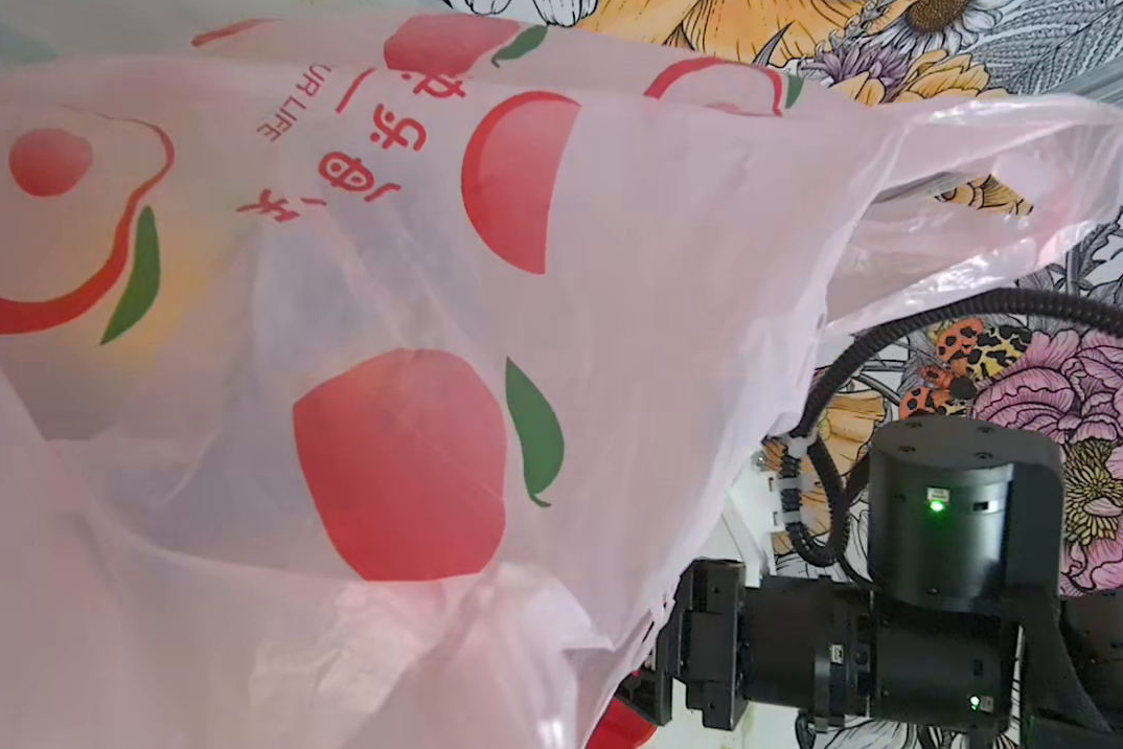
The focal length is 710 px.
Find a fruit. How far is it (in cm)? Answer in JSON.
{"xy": [516, 145], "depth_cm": 20.8}
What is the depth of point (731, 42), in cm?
63.5
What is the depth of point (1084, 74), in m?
0.725
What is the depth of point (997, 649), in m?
0.289
